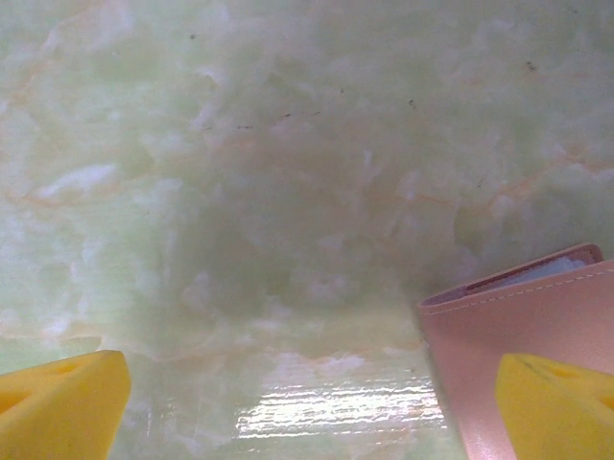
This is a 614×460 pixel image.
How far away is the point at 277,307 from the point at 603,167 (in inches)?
5.83

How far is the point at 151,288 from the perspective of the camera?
5.71 inches

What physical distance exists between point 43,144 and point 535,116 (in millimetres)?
196

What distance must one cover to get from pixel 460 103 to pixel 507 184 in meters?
0.038

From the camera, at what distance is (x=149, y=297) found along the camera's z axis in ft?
0.476

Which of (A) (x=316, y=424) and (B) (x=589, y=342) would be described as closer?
(B) (x=589, y=342)

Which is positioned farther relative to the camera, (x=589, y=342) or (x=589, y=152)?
(x=589, y=152)

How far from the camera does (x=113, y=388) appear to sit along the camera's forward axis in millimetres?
87

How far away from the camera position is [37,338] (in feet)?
0.467

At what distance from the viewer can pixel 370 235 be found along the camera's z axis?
0.151 m

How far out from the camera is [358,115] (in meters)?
0.150

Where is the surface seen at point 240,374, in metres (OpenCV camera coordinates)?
(-0.026, 0.057, 0.148)

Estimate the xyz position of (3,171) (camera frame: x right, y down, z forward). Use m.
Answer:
(-0.115, -0.022, 0.141)

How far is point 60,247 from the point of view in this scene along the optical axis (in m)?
0.143

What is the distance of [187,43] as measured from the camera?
0.476ft

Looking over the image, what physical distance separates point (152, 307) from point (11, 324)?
0.053 m

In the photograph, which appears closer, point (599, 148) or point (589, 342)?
point (589, 342)

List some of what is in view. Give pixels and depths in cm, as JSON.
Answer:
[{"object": "pink wallet", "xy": [499, 317], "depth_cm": 13.0}]
